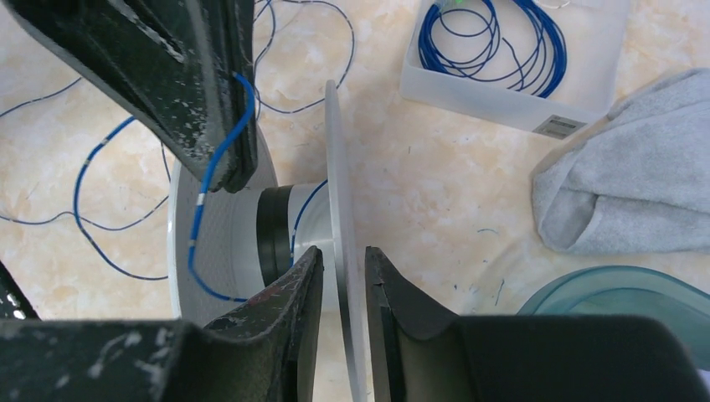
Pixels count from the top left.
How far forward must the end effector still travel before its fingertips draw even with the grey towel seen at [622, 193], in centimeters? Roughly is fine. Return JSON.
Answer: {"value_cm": 12}
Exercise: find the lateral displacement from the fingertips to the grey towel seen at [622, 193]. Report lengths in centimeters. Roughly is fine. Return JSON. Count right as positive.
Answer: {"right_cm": 23}
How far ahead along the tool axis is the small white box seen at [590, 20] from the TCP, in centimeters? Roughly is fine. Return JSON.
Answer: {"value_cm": 29}
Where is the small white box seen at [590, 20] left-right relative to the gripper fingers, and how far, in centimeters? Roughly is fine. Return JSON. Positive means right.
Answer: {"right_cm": 24}
